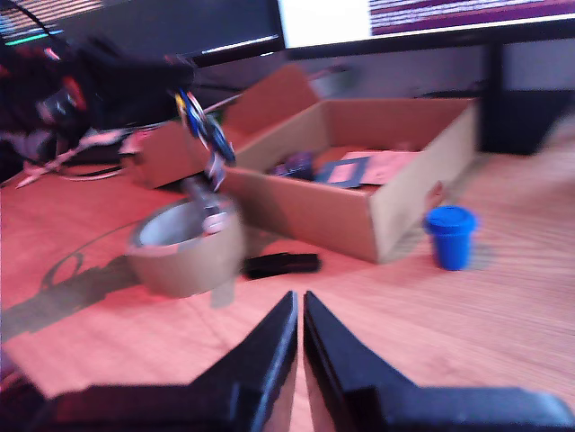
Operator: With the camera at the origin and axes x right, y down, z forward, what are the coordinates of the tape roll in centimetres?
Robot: -9.6, 3.8, 35.1
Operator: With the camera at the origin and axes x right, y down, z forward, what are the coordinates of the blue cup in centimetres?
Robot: 11.6, 0.6, 29.8
